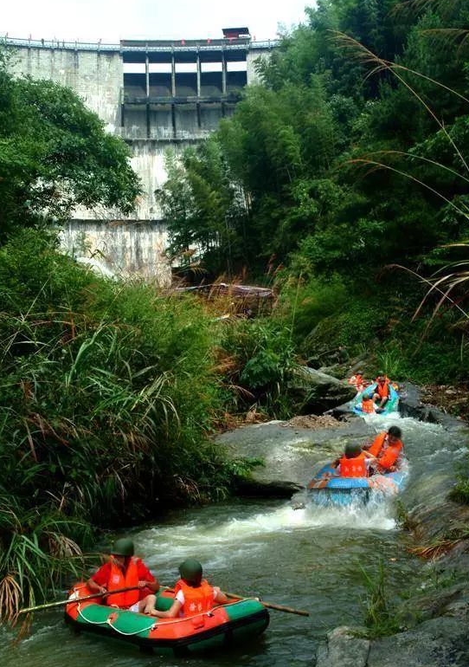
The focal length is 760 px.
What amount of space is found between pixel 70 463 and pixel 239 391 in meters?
6.57

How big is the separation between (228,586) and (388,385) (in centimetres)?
809

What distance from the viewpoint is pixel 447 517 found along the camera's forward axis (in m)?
7.44

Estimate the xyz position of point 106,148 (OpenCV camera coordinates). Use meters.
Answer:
(-3.51, -5.08, 21.02)

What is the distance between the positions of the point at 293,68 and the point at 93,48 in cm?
1941

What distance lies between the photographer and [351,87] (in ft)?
96.3

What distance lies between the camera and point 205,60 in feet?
161

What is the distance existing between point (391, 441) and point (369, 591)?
4.60m

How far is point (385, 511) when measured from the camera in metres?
8.84

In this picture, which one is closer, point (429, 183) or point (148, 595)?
point (148, 595)

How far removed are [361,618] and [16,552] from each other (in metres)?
2.75

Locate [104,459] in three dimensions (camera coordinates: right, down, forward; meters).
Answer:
(-1.31, 1.27, 7.74)

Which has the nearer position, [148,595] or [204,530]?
[148,595]

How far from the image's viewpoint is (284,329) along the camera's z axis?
14.2 m

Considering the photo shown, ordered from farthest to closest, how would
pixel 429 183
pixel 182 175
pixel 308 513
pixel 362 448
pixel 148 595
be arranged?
1. pixel 182 175
2. pixel 429 183
3. pixel 362 448
4. pixel 308 513
5. pixel 148 595

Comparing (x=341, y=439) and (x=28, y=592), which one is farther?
(x=341, y=439)

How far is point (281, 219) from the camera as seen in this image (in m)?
25.7

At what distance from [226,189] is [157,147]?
1592 cm

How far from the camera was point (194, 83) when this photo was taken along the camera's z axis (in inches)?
1986

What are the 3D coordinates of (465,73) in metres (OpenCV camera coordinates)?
(5.12, -5.77, 16.88)

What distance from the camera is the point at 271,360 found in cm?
1335

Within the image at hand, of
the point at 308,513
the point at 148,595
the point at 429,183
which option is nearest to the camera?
the point at 148,595

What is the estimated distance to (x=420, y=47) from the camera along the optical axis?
1833 cm
